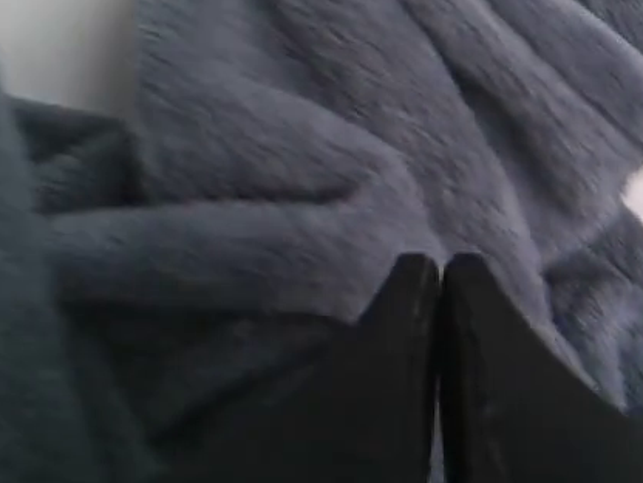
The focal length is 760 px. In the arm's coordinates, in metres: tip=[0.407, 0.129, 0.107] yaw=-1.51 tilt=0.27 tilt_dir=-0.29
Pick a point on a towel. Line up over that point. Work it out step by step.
Towel: at (408, 47)
Where the gripper would land: (392, 207)
Error right in the picture ≈ 0.001 m
Error up in the picture ≈ 0.049 m
Picture right, in the arm's axes = (cos(yaw), sin(yaw)) = (cos(-1.51), sin(-1.51)) = (0.061, -0.998)
Picture up, in the arm's axes = (-sin(yaw), cos(yaw)) = (0.998, 0.061)
Move = error right × picture right + error up × picture up = 0.001 × (0.061, -0.998) + 0.049 × (0.998, 0.061) = (0.049, 0.002) m
Target = tip + move = (0.407, 0.129) + (0.049, 0.002) = (0.456, 0.131) m
Length of the move = √(0.049² + 0.002²) = 0.049 m
Lined up before moving (within 0.02 m)? 0.049 ≥ 0.02, so no
